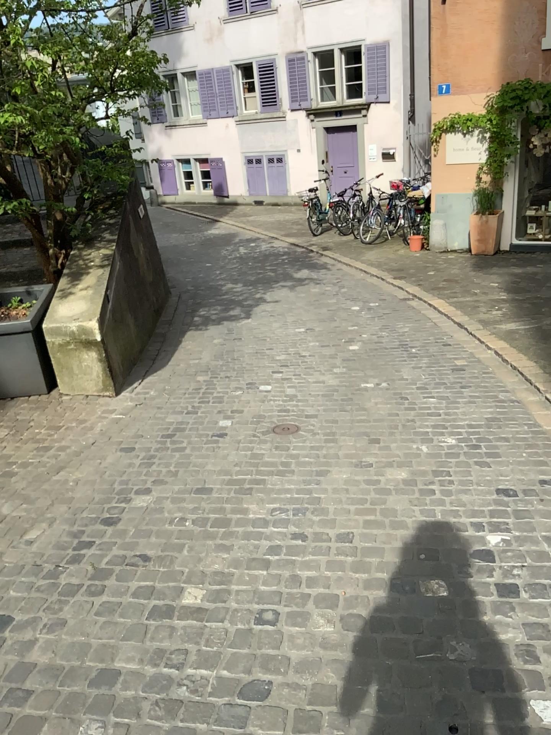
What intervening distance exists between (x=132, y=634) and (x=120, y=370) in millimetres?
2764

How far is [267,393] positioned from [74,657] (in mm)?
2559

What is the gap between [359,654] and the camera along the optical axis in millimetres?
2002

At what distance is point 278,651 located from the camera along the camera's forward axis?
205 centimetres

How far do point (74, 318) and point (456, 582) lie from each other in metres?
3.23

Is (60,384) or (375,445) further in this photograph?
(60,384)

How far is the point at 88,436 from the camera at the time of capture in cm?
388

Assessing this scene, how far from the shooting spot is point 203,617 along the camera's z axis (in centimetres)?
223

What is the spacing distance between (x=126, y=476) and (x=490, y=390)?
8.35 ft

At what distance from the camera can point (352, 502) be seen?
2.92 metres

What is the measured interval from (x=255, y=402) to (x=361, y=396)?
744 mm

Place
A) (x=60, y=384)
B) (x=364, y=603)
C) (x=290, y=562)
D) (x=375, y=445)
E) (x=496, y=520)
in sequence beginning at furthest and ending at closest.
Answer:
(x=60, y=384)
(x=375, y=445)
(x=496, y=520)
(x=290, y=562)
(x=364, y=603)

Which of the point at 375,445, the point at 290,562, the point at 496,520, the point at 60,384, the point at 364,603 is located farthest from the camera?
the point at 60,384

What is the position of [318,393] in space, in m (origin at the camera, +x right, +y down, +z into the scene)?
(0.32, 0.24, 4.40)

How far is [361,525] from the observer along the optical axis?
273 centimetres

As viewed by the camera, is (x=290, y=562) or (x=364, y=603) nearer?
(x=364, y=603)

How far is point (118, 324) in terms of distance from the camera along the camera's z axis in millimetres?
4832

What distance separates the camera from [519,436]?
3.52 metres

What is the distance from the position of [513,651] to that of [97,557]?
167 centimetres

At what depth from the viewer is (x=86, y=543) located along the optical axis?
2.75 meters

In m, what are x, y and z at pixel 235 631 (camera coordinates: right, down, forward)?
(-0.14, 0.95, 2.15)

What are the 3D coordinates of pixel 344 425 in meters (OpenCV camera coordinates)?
(0.44, 0.41, 3.83)
